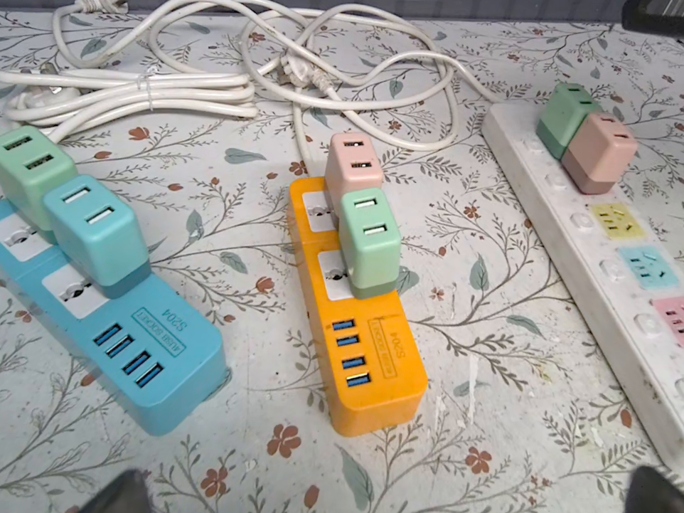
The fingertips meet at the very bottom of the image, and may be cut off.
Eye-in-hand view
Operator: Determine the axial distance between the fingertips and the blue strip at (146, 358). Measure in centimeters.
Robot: 12.3 cm
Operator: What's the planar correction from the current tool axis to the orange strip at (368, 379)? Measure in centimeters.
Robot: Left 0.7 cm, down 9.2 cm
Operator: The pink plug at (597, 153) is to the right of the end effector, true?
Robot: Yes
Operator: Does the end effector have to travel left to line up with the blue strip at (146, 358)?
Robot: Yes
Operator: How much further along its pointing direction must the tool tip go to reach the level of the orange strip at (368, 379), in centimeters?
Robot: 12.7 cm
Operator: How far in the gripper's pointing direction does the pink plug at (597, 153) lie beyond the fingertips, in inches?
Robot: 10.9 in
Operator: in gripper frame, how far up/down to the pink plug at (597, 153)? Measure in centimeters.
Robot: Down 3.0 cm
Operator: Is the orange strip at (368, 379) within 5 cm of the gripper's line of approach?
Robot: No
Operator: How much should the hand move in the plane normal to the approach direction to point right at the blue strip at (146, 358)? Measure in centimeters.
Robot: Left 11.6 cm, down 7.4 cm
